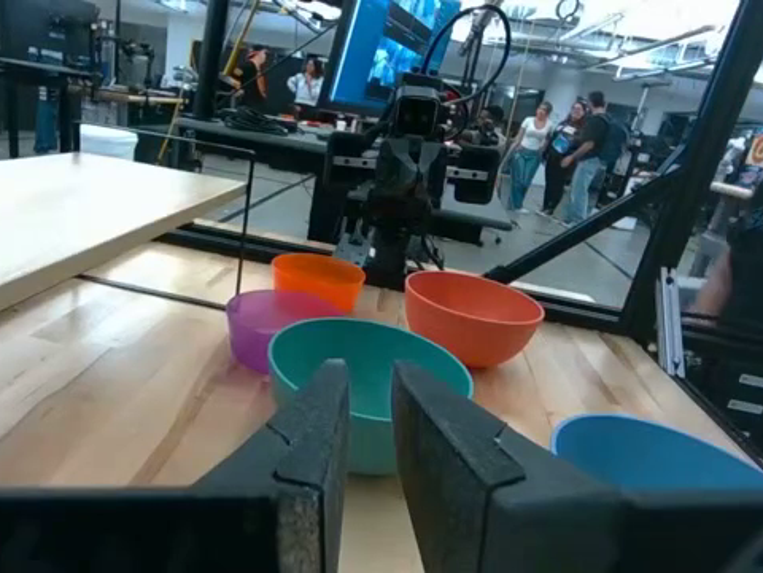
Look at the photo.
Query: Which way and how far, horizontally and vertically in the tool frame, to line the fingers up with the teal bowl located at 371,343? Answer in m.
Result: Aligning the claw with the teal bowl located at 371,343 in the gripper's frame takes 0.030 m to the right and 0.140 m down.
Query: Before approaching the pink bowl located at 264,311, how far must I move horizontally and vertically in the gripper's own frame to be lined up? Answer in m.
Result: In the gripper's own frame, pointing the fingers straight at the pink bowl located at 264,311 calls for a shift of 0.075 m to the left and 0.153 m down.
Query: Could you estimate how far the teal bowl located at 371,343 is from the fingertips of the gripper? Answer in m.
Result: 0.342 m, roughly.
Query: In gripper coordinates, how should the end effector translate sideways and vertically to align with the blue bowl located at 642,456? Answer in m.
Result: In the gripper's frame, pointing the fingers straight at the blue bowl located at 642,456 calls for a shift of 0.211 m to the right and 0.173 m down.
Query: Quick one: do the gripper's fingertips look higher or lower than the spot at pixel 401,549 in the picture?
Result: In the picture, the gripper's fingertips appear higher than the spot at pixel 401,549.
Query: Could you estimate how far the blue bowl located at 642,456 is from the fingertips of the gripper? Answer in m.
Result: 0.337 m, roughly.
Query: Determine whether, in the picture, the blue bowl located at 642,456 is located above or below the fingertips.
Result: The blue bowl located at 642,456 appears below the fingertips in the picture.
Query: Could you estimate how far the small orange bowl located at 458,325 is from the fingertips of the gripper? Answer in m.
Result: 0.416 m, roughly.
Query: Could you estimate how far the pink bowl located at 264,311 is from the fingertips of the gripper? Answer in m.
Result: 0.450 m, roughly.
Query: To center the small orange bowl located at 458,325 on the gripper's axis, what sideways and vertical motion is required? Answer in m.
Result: The gripper should go 0.121 m to the right and 0.149 m down.
